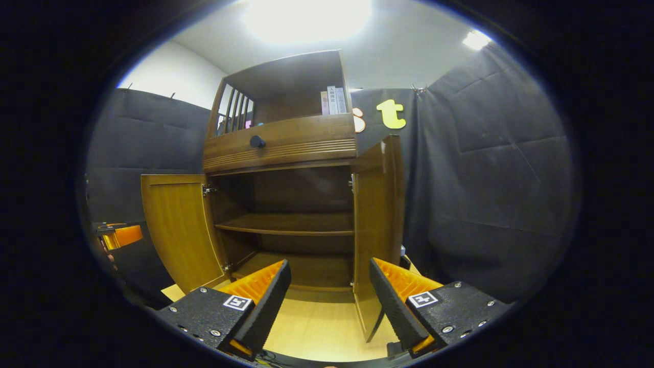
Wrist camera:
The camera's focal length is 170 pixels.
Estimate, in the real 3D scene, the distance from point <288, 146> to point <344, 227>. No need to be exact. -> 12 in.
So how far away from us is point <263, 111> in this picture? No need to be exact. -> 30 in.
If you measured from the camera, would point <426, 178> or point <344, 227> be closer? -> Point <344, 227>.
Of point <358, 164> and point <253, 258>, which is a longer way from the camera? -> Point <253, 258>.
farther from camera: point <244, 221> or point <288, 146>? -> Point <244, 221>.
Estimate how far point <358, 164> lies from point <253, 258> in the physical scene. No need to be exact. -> 29 in.
